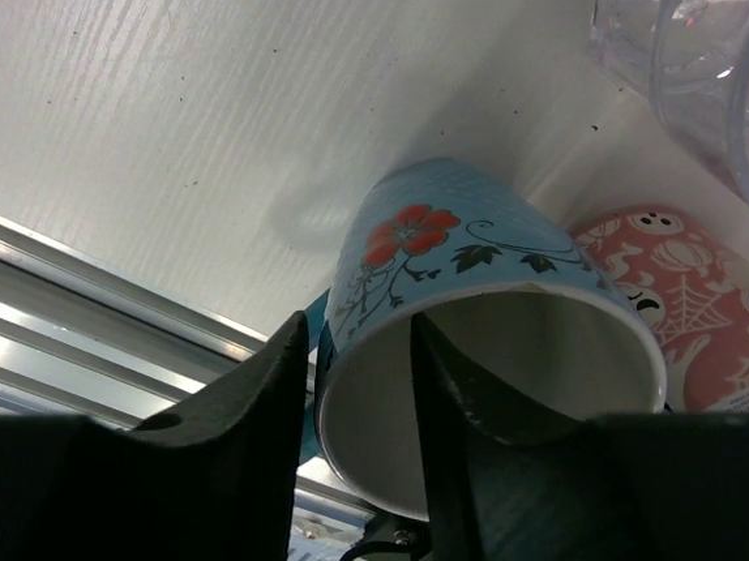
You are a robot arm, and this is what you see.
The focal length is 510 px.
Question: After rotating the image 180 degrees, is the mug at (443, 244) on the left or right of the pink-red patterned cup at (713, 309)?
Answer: right

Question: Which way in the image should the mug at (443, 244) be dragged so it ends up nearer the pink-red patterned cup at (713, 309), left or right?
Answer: right

